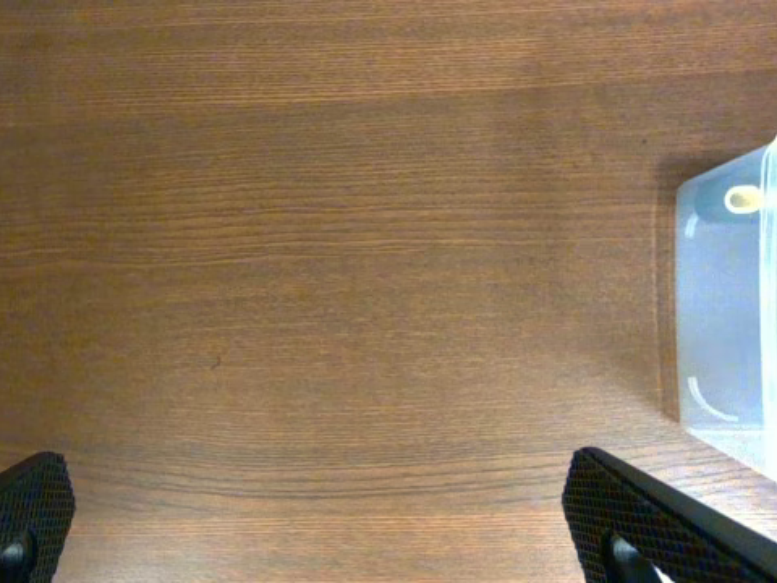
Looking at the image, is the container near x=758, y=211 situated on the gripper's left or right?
right
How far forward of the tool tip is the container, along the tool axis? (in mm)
approx. 175 millimetres
